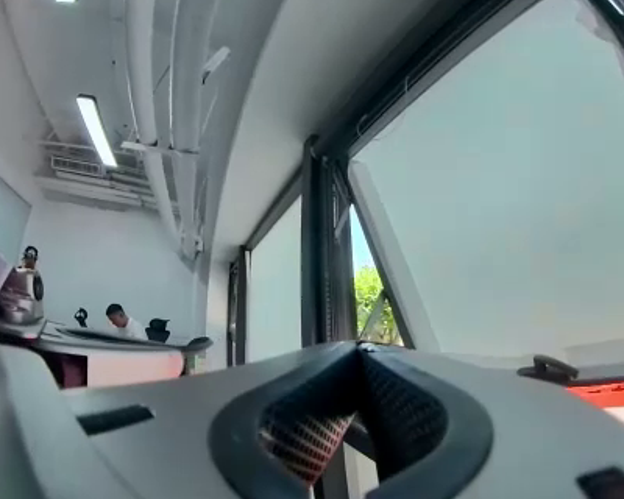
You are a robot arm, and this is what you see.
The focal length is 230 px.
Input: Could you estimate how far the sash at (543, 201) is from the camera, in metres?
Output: 0.312 metres
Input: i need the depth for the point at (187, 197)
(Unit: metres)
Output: 1.785 metres
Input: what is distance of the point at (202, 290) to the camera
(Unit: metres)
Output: 3.353 metres
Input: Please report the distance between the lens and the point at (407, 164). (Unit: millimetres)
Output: 581 millimetres
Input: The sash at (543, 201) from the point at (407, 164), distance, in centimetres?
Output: 35.7 centimetres
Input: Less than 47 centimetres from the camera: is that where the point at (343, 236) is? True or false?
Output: false
